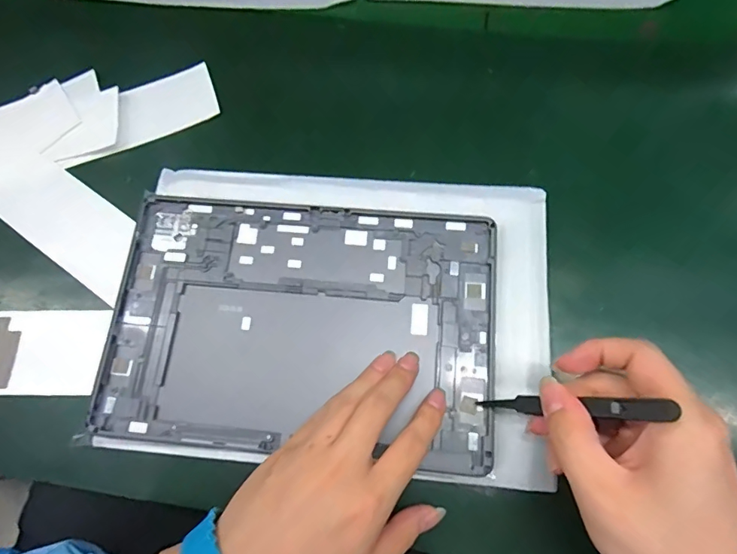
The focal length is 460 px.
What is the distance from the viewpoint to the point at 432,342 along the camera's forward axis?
30.2cm

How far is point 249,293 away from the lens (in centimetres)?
31.9

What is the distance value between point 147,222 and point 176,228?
22mm

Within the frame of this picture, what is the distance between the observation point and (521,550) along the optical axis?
0.860 feet

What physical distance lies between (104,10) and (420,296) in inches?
15.19

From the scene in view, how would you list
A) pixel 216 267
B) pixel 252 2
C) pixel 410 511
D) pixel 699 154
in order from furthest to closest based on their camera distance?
pixel 252 2 → pixel 699 154 → pixel 216 267 → pixel 410 511

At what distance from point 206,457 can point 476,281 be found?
0.208 meters

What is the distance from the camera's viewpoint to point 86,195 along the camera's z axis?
0.390 metres

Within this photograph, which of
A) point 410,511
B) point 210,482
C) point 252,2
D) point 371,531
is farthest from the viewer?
point 252,2

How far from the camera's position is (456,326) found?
304mm

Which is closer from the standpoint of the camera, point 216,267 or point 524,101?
point 216,267

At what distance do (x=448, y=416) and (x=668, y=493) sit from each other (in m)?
0.121

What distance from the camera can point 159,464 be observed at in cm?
28.9

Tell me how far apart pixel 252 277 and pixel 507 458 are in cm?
20.3

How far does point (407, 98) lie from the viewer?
0.359m

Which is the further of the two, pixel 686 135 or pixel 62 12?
pixel 62 12

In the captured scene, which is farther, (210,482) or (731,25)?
(731,25)

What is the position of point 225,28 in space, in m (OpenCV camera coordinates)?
(-0.126, -0.218, 0.404)

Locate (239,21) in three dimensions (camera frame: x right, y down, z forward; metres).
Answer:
(-0.114, -0.227, 0.407)

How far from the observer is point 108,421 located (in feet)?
0.966

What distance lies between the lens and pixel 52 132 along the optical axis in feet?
1.206

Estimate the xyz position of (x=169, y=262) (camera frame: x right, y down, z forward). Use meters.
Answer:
(-0.142, -0.010, 0.327)

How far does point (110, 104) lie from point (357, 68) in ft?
0.665
